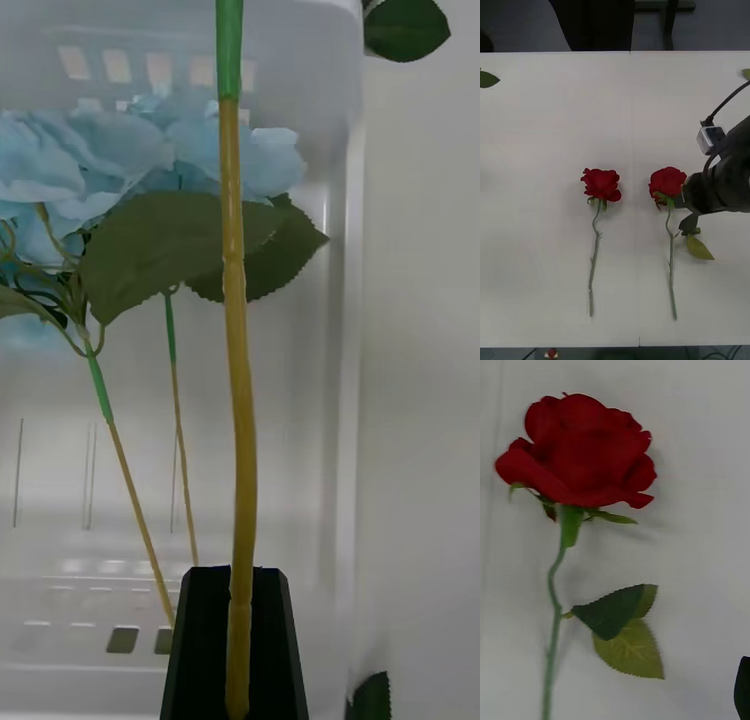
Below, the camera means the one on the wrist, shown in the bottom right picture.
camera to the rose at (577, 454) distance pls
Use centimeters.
15.6 cm.

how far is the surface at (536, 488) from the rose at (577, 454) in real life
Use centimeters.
3.7 cm.

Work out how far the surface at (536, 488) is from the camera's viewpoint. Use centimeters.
17.8 cm.

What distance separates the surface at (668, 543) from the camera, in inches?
9.3 in.

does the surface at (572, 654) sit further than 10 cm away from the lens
Yes.

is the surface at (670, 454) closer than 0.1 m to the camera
No.

